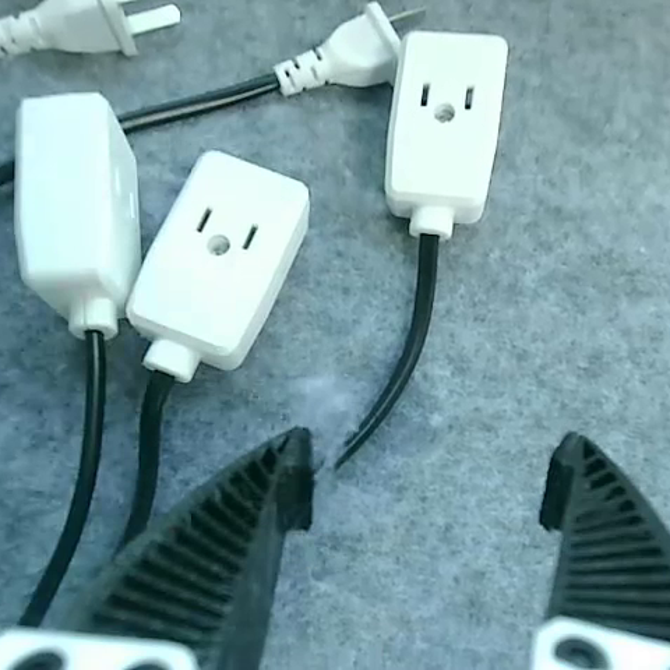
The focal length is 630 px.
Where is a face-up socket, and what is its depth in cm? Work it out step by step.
Pixel: (219, 258)
Endpoints: (168, 372), (261, 167)
Apparent size = sqrt((261 - 168)**2 + (372 - 167)**2) = 225 px
True size ~ 5.6 cm
Depth = focal length * true size / apparent size = 630 * 5.6 / 225 = 15.7 cm
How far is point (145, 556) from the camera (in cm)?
9.1
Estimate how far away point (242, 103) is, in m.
0.19
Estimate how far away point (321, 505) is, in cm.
15.1
